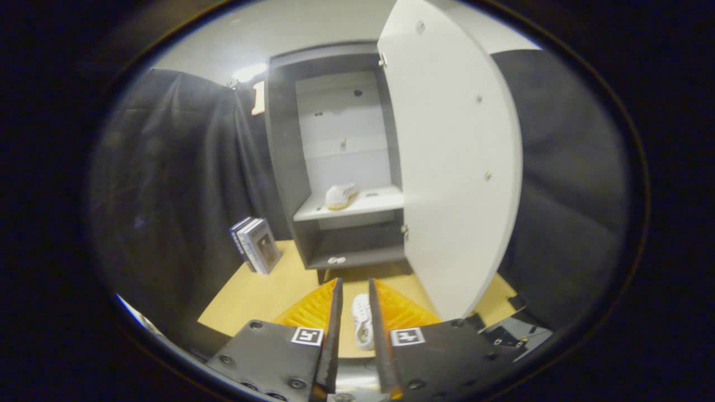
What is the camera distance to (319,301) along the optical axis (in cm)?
10.5

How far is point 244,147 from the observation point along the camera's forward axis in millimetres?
854

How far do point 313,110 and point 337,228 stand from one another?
2.011 feet

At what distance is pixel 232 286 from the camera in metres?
0.611

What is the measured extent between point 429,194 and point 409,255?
0.279 m

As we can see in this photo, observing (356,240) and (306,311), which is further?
(356,240)

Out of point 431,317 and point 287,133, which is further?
point 287,133

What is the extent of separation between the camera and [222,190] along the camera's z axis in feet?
2.518

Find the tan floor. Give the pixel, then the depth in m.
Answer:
(262,296), 0.576 m

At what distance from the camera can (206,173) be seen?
0.647 m

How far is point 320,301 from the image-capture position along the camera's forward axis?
0.346 ft

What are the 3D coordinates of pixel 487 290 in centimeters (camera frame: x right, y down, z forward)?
(45.1, 33.6, 47.6)

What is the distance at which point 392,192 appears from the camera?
0.638m

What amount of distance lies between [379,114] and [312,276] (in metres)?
0.821

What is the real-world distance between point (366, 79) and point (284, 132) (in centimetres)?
45.8

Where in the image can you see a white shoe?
[362, 321]

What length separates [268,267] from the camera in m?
0.731

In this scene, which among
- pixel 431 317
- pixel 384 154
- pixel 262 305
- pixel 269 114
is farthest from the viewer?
pixel 384 154

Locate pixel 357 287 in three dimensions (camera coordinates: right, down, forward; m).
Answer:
(-0.017, 0.332, 0.614)
